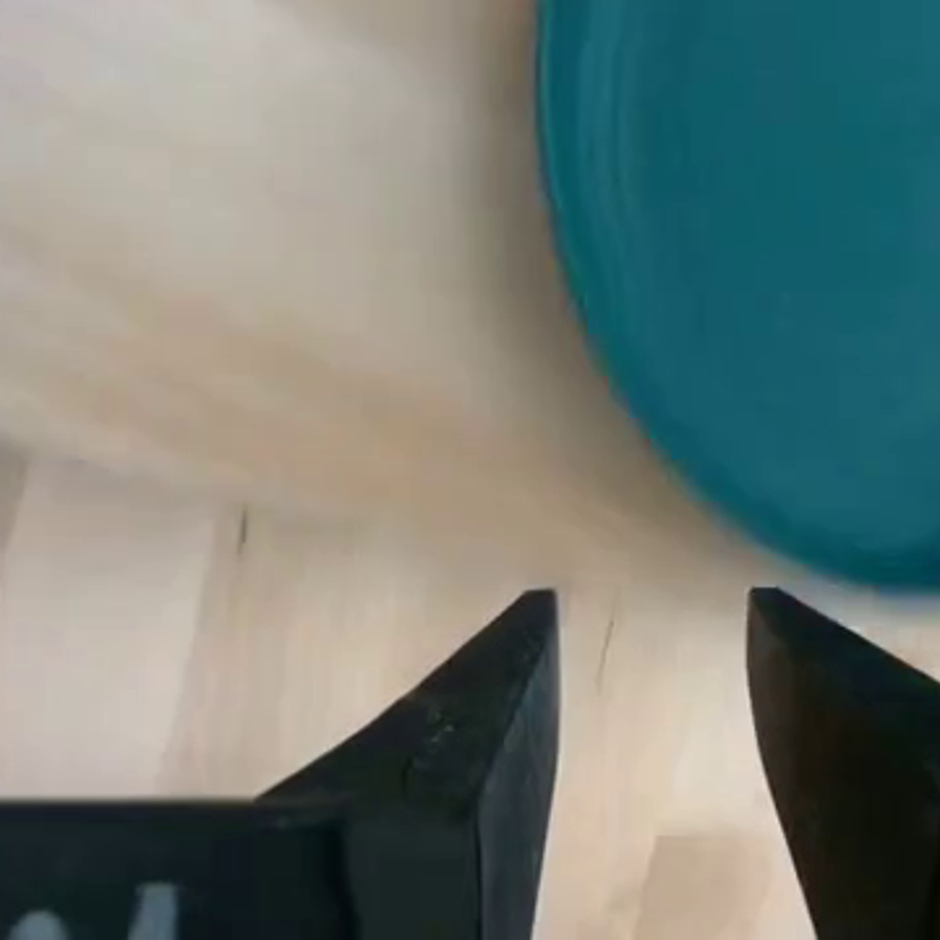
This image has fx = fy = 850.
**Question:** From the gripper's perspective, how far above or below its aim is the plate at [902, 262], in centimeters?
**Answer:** up by 3.3 cm

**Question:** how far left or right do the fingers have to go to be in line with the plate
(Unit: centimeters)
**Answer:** right by 6.5 cm

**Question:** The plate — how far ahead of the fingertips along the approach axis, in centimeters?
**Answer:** 11.0 cm

